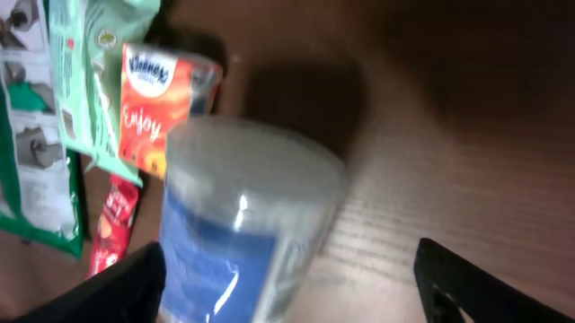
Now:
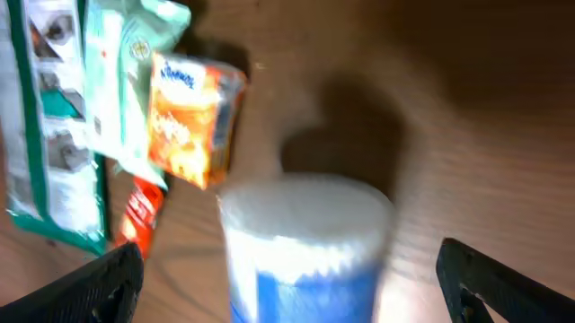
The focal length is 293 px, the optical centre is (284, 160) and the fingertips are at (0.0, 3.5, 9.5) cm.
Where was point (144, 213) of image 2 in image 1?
[119, 212]
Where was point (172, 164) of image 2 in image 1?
[144, 161]
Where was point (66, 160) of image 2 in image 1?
[37, 155]
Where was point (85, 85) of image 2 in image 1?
[53, 77]
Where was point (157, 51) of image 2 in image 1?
[127, 41]
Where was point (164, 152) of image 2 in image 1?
[135, 149]
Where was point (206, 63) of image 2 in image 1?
[178, 54]
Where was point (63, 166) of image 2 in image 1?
[34, 162]
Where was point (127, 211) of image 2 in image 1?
[102, 209]
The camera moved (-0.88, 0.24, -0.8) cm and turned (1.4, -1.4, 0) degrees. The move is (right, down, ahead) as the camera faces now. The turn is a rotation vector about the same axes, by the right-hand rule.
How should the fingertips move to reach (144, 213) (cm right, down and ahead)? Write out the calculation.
Same point in image 1: (119, 212)
Lens distortion: small
Corrected for the turn = (119, 212) rotated by (-1.4, 1.4, 0) degrees = (128, 219)
Shift in x = 128 - 144 = -16 px
Pixels from centre = 128 - 284 = -156 px
Depth = (focal length * move right - pixels from centre * move ahead) / shift = (293 * (-0.88) - (-156) * (-0.8)) / (-16) = (-257.84 - 124.8) / (-16) = -382.64 / (-16) = 23.9 cm
Right of the camera: about -11.6 cm
Down from the camera: about 4.4 cm
Offset = (right, down, depth) - fingertips = (-11.6, 4.4, 23.9) - (0.0, 3.5, 9.5) = (-11.6, 0.9, 14.4) cm
Would closing now pinch that exact spot? no
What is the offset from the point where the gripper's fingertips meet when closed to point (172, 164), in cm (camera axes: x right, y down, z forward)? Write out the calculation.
Same point in image 1: (144, 161)
Lens distortion: small
Corrected for the turn = (144, 161) rotated by (-1.4, 1.4, 0) degrees = (153, 168)
Shift in x = 153 - 172 = -19 px
Pixels from centre = 153 - 284 = -131 px
Depth = (focal length * move right - pixels from centre * move ahead) / shift = (293 * (-0.88) - (-131) * (-0.8)) / (-19) = (-257.84 - 104.8) / (-19) = -362.64 / (-19) = 19.1 cm
Right of the camera = (x - centre x) * depth / focal length = (172 - 284) * 19.1 / 293 = -7.3 cm
Down from the camera = (y - centre y) * depth / focal length = (164 - 160) * 19.1 / 293 = 0.3 cm
Offset = (right, down, depth) - fingertips = (-7.3, 0.3, 19.1) - (0.0, 3.5, 9.5) = (-7.3, -3.2, 9.6) cm
Would closing now pinch that exact spot? no
